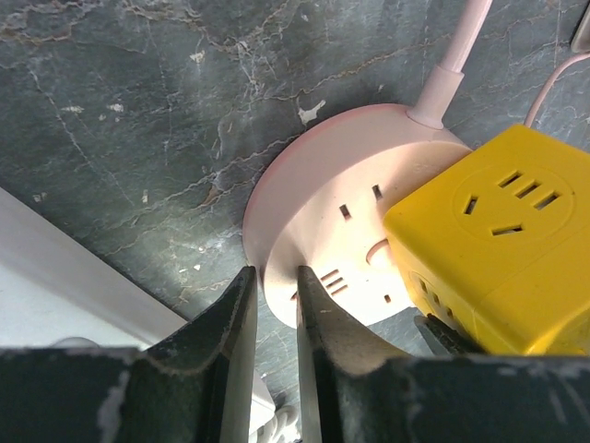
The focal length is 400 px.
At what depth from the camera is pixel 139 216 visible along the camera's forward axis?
133 millimetres

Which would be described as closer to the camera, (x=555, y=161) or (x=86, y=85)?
(x=86, y=85)

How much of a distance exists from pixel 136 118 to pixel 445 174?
0.331ft

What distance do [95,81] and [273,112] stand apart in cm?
5.5

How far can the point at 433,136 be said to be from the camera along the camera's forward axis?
136 millimetres

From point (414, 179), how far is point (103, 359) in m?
0.124

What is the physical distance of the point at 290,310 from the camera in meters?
0.159

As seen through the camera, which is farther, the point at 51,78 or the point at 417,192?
the point at 417,192

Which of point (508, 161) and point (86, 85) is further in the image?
point (508, 161)

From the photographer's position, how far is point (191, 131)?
122 mm

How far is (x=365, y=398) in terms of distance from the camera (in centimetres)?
4.3

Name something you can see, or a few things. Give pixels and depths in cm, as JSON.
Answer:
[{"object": "yellow cube", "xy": [527, 240], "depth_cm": 11.0}, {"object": "round pink socket", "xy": [325, 232], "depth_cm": 13.9}]

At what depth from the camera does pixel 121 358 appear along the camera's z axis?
0.033m

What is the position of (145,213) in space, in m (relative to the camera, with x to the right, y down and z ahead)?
(-0.051, -0.003, 0.133)

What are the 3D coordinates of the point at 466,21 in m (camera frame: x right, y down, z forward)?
(0.053, -0.062, 0.125)

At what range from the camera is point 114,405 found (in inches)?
1.21

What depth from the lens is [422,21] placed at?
5.58 inches

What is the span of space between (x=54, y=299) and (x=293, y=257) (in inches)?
2.91
